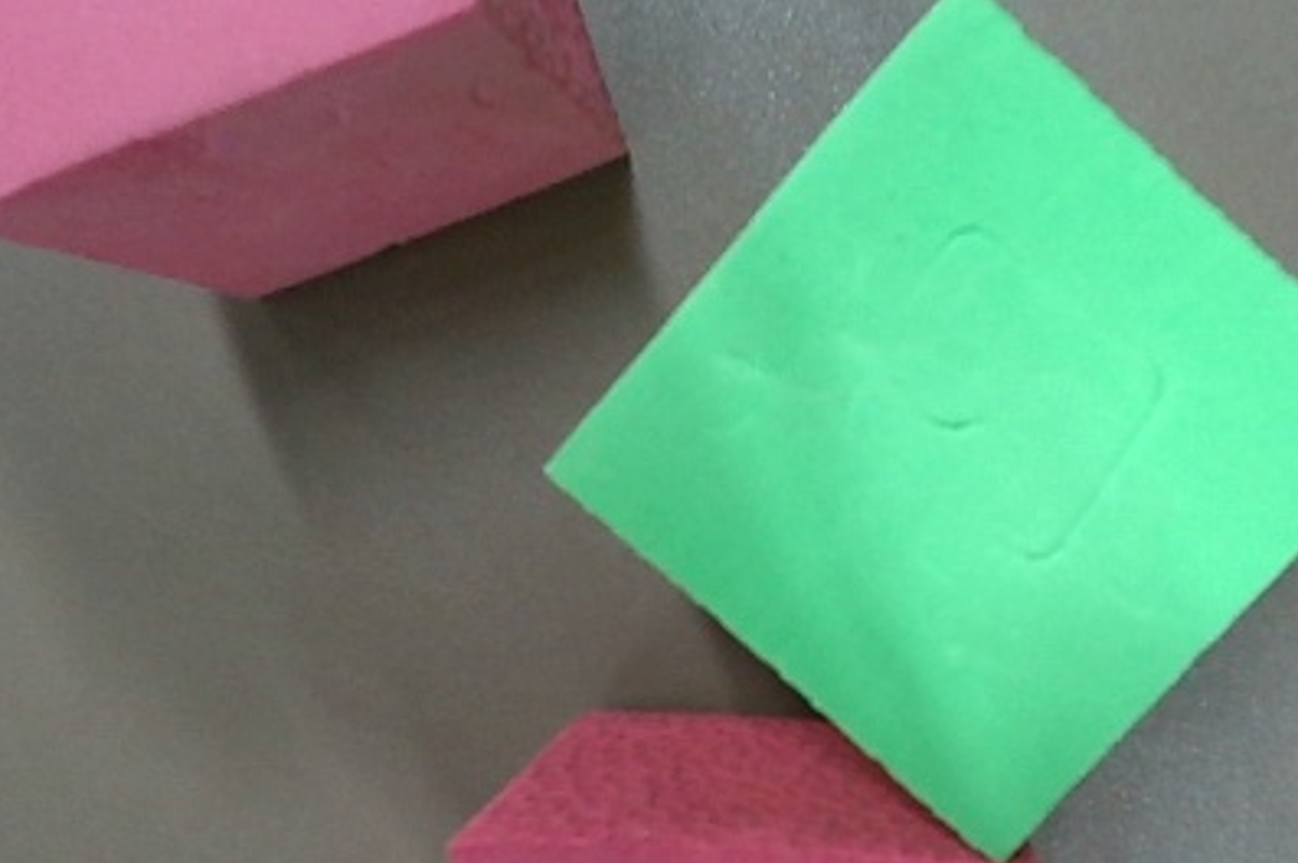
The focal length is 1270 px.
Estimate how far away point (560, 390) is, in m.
0.182
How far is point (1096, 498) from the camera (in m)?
0.119
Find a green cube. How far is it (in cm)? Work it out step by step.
Pixel: (992, 423)
Opposite edges: (769, 659), (1196, 194)
Apparent size = √((1196 − 769)² + (659 − 194)²) = 631 px
True size ≈ 5.9 cm
Distance = focal length × true size / apparent size = 1270 × 5.9 / 631 = 11.9 cm
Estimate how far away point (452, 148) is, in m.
0.152
